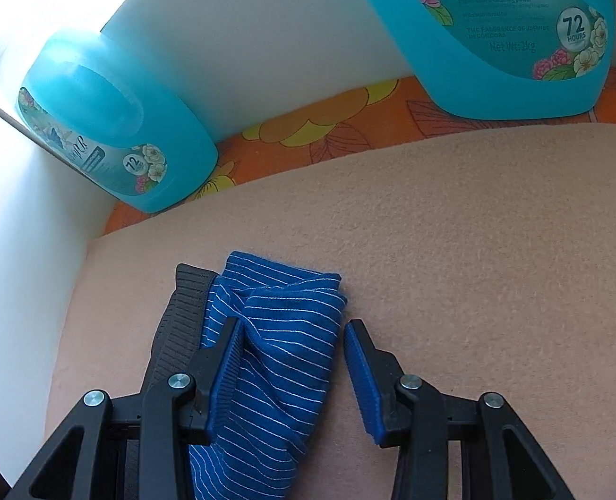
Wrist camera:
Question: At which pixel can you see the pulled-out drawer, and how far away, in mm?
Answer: I can't see the pulled-out drawer here.

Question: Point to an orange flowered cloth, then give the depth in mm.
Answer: [334, 119], 208 millimeters

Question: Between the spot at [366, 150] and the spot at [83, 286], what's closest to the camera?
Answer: I'd say the spot at [366, 150].

